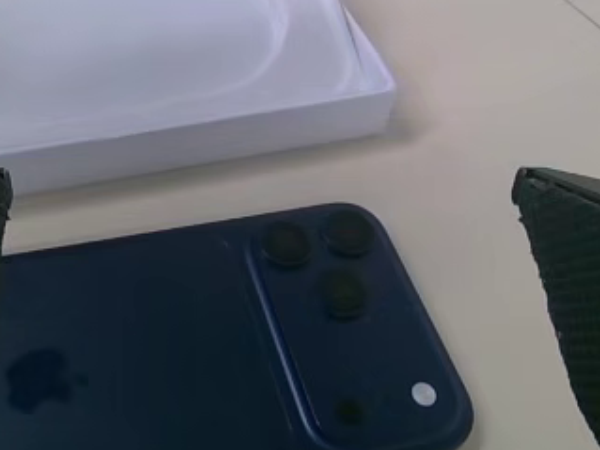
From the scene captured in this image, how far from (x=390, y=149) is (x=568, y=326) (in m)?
0.150

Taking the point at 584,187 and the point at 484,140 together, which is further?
the point at 484,140

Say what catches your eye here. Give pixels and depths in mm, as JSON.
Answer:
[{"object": "white box", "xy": [136, 155], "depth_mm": 216}, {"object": "flat white insert", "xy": [96, 31], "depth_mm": 245}]

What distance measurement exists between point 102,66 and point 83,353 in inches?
4.09

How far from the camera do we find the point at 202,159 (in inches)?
8.86

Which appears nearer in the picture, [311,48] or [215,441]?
[215,441]

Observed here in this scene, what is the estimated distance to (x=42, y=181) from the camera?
0.685 ft

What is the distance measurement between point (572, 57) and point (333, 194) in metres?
0.121

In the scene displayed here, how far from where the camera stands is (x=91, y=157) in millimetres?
211

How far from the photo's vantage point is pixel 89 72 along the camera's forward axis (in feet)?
0.773

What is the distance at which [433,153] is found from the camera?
9.54 inches

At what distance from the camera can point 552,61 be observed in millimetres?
281

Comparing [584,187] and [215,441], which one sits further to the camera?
[215,441]

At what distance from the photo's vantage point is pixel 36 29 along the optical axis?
239 millimetres

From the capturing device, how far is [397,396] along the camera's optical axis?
185mm

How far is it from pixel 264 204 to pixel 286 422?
0.067 m

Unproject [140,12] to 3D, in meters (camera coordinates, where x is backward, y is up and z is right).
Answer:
(-0.252, 0.075, -0.056)

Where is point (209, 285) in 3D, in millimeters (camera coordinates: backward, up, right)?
(-194, -15, -24)
